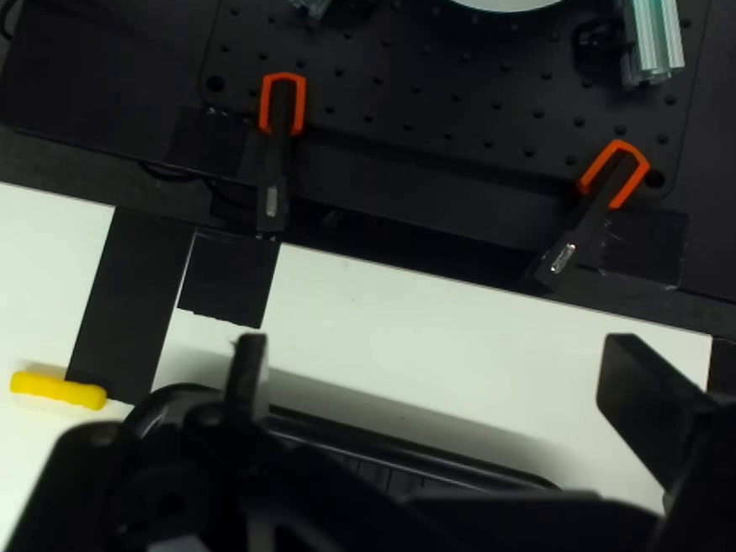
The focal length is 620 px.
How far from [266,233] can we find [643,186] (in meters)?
0.23

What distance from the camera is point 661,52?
37.7cm

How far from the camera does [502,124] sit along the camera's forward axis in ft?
1.31

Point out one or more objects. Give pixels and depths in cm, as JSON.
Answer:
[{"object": "loose chip", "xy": [57, 390], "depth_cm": 34.3}]

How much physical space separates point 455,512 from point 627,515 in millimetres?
26

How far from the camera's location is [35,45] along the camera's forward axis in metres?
0.41

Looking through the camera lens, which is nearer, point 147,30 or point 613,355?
point 613,355

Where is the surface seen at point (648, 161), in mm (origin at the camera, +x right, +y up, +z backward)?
(171, 70, -395)

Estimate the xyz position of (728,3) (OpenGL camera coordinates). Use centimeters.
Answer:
(22.5, 17.1, -41.0)

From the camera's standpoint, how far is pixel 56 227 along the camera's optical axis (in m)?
0.36

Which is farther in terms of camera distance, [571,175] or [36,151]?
[36,151]

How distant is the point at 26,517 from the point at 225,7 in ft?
1.28

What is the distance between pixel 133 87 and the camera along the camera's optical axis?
1.344 feet

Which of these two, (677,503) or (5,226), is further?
(5,226)

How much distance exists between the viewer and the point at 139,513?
108mm

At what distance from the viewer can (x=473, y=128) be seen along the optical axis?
39.8 centimetres

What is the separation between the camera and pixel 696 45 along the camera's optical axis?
15.90 inches
